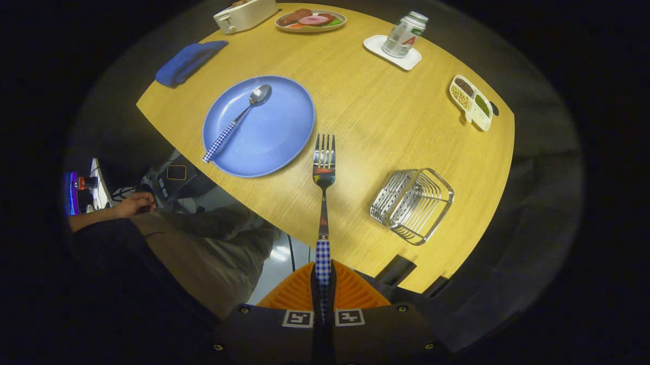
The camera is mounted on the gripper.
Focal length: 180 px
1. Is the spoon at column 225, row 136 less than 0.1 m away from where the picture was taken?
No.
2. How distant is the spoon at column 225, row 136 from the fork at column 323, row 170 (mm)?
About 200 mm, straight-line.
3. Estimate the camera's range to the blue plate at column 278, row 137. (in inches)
Looks like 11.2 in.
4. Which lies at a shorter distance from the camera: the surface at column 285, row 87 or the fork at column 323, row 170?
The fork at column 323, row 170.
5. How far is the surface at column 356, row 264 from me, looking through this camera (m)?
Somewhere near 0.299 m.
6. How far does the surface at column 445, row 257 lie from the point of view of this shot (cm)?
It's roughly 30.2 cm from the lens.
